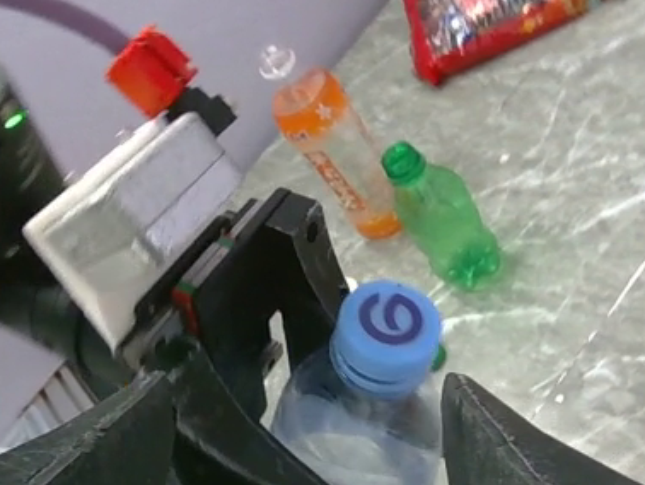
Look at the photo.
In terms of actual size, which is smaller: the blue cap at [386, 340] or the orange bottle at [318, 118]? the blue cap
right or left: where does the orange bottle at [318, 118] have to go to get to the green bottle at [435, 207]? right
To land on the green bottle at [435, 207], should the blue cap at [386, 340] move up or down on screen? up
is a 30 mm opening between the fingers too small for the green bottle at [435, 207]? yes
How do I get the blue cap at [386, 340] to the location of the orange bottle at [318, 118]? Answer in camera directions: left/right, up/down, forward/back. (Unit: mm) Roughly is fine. left 25 mm, up 165 mm, forward 356 mm
